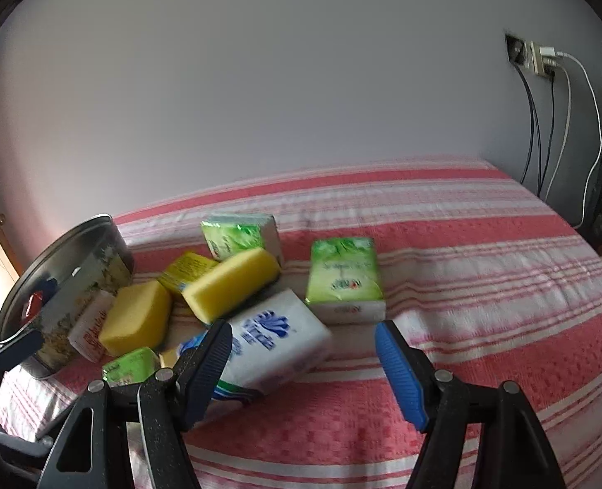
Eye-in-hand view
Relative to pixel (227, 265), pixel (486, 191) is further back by 10.7 centimeters.
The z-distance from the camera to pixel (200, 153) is 46.1 centimeters.
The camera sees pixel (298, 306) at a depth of 16.3 centimeters.
